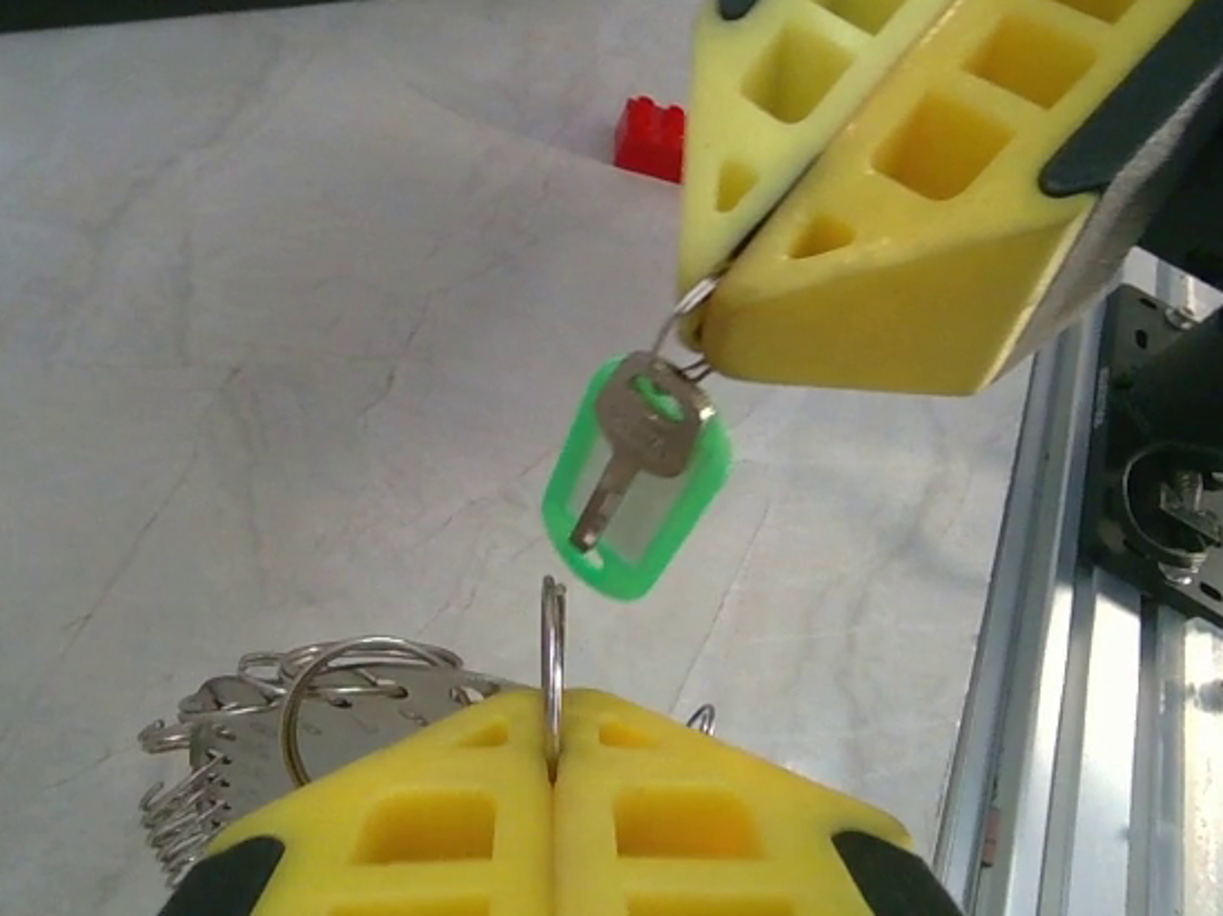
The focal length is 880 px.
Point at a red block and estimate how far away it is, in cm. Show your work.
Pixel: (649, 137)
Opposite edges: (646, 174), (653, 99)
Size in the image = sqrt((653 - 646)^2 + (174 - 99)^2) = 75 px
True size: about 3.7 cm
Depth = focal length * true size / size in the image = 880 * 3.7 / 75 = 43.4 cm
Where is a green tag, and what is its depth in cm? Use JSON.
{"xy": [631, 542], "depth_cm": 11.4}
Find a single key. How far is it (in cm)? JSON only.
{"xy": [642, 431], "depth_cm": 10.6}
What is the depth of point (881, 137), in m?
0.092
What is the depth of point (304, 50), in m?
0.415
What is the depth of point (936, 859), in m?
0.273
